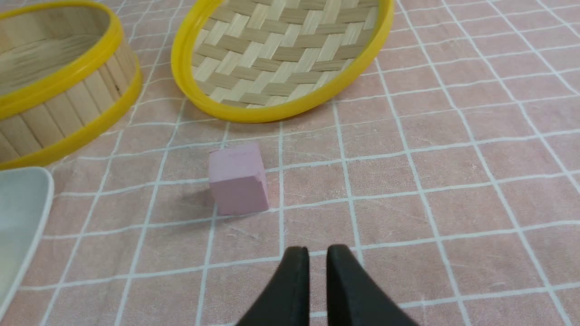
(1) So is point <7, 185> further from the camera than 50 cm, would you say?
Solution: No
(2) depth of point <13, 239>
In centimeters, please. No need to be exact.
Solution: I'd say 29 cm.
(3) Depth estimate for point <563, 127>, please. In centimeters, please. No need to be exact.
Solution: Roughly 31 cm.
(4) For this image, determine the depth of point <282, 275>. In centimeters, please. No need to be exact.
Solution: 10 cm, roughly.
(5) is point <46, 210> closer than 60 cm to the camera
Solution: Yes
